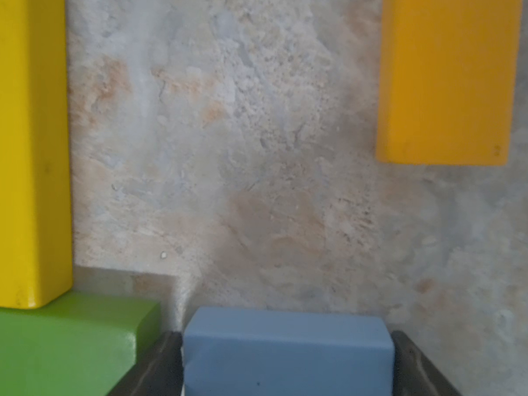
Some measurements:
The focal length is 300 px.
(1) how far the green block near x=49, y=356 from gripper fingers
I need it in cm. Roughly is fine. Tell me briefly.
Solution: Close to 7 cm.
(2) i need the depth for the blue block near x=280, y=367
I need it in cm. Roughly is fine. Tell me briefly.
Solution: 8 cm or so.
